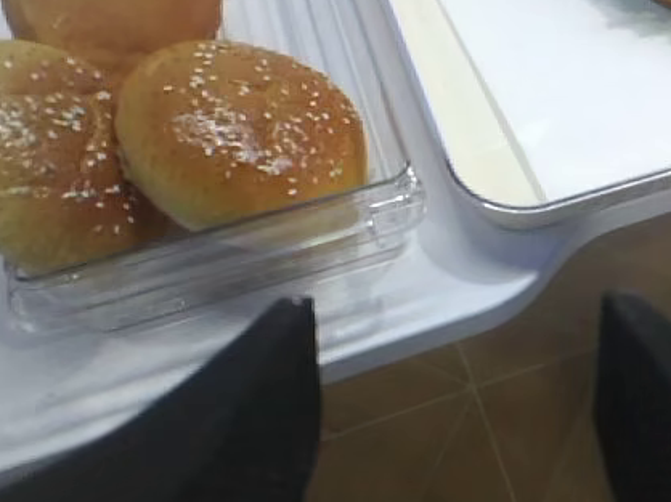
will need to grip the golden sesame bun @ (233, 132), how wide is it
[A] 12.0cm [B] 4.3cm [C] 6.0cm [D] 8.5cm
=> D
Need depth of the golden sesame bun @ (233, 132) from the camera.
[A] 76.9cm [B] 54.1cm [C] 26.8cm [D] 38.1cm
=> C
